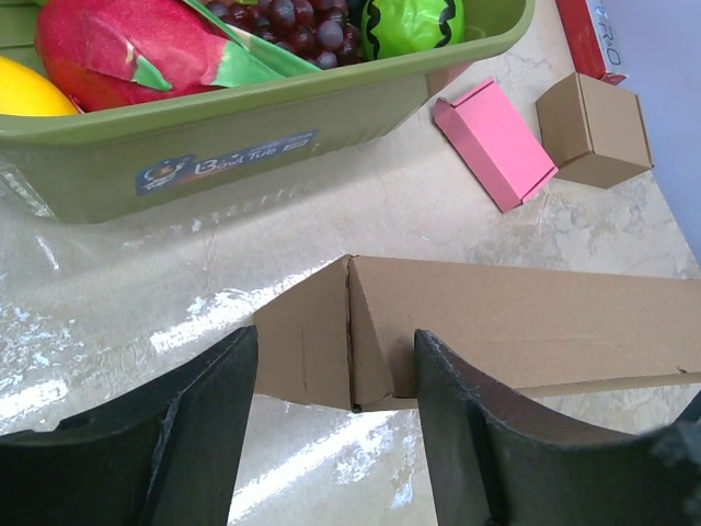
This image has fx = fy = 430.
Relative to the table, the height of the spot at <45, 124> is 6.6 inches.
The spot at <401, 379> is 7.7 inches above the table.
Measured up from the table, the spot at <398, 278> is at 7.2 inches.
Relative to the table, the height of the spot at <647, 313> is 7.3 inches.
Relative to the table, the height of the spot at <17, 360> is 0.0 inches.
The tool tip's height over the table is 7.5 inches.
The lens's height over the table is 13.0 inches.
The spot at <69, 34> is 3.8 inches above the table.
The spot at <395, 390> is 7.8 inches above the table.
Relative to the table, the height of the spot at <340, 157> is 0.0 inches.
